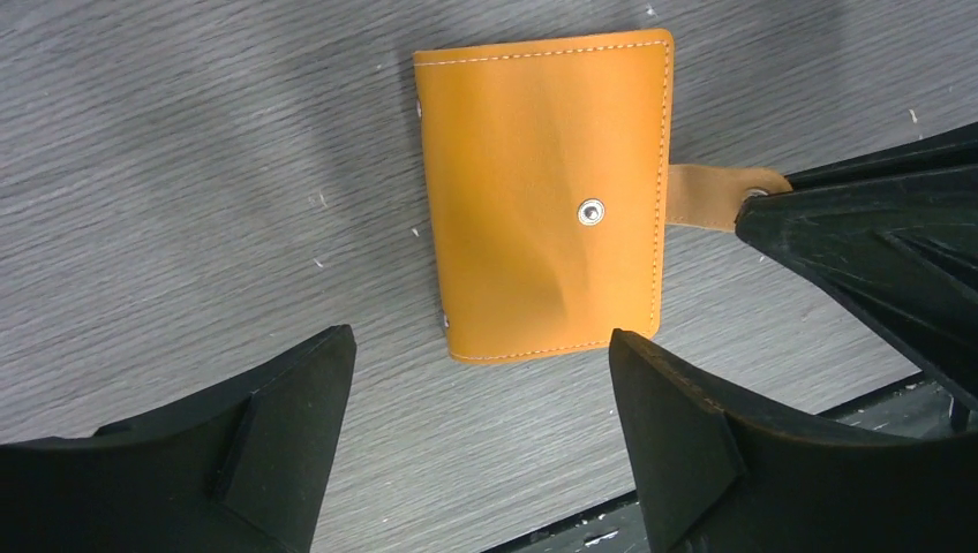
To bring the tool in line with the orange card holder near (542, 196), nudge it right.
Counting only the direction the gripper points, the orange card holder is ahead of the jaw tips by four centimetres.
